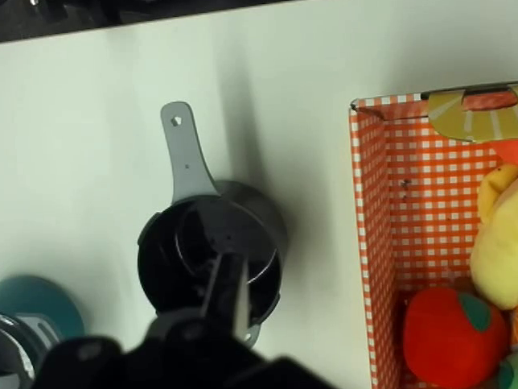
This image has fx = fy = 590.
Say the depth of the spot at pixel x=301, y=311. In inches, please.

21.7in

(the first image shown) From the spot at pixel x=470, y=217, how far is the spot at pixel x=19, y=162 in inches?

16.0in

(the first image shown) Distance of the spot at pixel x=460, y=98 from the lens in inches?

15.0in

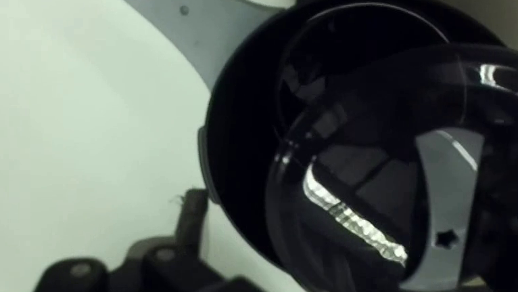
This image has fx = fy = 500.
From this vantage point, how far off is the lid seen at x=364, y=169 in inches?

6.5in

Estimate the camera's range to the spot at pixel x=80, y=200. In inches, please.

12.7in

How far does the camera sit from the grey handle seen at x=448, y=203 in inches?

6.3in

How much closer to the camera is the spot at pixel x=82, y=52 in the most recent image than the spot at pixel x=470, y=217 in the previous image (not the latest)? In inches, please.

8.3in

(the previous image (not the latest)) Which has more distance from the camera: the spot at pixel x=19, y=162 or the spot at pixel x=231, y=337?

the spot at pixel x=19, y=162

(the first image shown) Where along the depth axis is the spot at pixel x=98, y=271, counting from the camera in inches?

22.5in

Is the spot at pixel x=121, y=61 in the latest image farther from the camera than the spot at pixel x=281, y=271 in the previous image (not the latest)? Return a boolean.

false

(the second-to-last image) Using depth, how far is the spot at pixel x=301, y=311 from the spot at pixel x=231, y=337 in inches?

17.5in

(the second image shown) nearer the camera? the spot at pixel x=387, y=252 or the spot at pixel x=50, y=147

the spot at pixel x=387, y=252

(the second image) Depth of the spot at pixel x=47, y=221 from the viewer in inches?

13.2in

